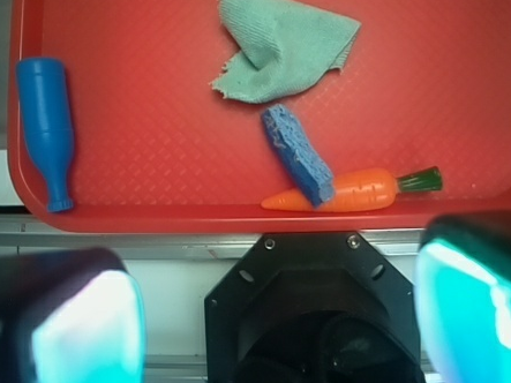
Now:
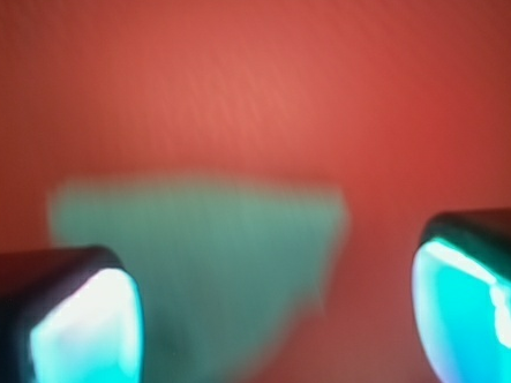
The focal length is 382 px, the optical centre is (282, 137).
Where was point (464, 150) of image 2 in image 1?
[452, 16]
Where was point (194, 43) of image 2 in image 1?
out of view
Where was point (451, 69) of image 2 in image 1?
out of view
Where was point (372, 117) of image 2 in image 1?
out of view
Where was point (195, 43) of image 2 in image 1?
out of view
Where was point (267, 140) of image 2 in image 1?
out of view
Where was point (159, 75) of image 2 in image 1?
out of view
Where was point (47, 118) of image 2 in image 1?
out of view
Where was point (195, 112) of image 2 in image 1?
out of view
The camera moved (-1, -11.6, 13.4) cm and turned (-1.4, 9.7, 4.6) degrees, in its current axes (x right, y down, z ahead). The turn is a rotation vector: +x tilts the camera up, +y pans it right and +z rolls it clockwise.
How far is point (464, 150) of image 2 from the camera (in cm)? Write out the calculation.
Same point in image 1: (452, 16)
Lens distortion: small
Corrected for the turn = (452, 16) rotated by (1.4, -9.7, -4.6) degrees = (371, 3)
Shift in y = 3 − 150 = -147 px
Pixels from centre = 3 − 137 = -134 px
Depth = (focal length × move down − pixels from centre × move ahead) / shift = (382 × (-11.6) − (-134) × 13.4) / (-147) = (-4431.2 − (-1795.6)) / (-147) = -2635.6 / (-147) = 17.9 cm
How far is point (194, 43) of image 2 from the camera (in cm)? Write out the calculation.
Same point in image 1: out of view, so can't triangulate
Depth by eye ≈ 15.5 cm
